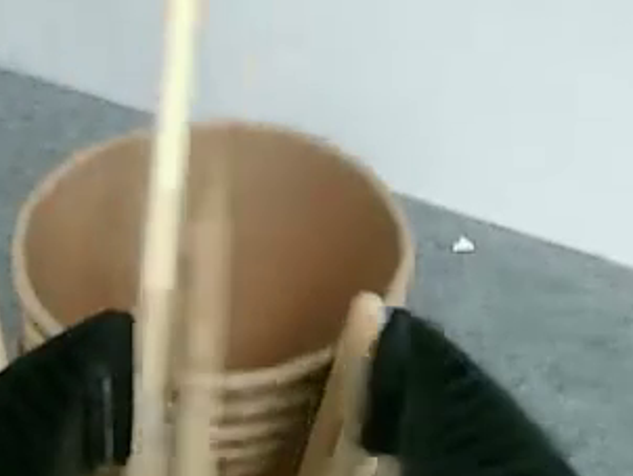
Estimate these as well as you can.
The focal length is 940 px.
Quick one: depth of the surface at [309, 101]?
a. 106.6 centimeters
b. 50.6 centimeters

b.

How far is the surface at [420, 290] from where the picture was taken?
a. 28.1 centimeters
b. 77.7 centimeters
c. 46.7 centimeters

c.

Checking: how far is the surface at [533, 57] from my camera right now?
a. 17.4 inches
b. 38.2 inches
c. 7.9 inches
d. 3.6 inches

a.

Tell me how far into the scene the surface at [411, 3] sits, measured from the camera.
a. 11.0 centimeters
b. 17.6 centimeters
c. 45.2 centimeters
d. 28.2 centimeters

c.

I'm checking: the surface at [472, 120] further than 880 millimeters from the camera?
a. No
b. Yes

a.

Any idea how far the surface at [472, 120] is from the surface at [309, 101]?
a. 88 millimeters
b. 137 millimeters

a.

